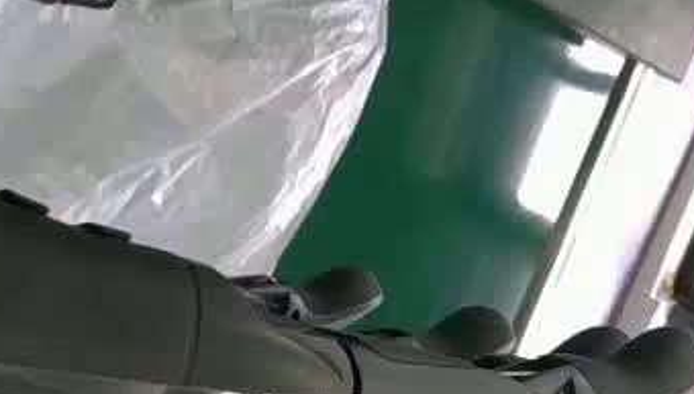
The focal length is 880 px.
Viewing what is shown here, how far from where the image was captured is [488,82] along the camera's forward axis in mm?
566

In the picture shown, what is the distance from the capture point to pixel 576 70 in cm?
64.0

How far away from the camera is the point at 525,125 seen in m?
0.618

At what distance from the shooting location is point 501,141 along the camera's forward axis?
0.607 metres

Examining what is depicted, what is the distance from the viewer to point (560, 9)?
538 mm

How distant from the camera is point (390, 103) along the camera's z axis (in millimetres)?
500
